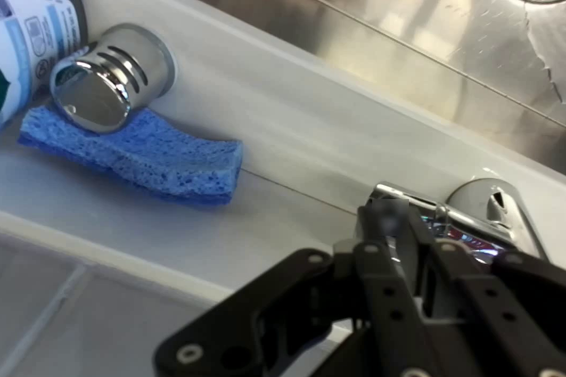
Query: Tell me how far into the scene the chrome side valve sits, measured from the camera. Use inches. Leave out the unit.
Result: 8.8
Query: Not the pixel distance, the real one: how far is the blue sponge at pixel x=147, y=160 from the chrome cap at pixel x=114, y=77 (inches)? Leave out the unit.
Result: 1.8
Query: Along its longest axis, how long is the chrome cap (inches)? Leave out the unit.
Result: 2.7
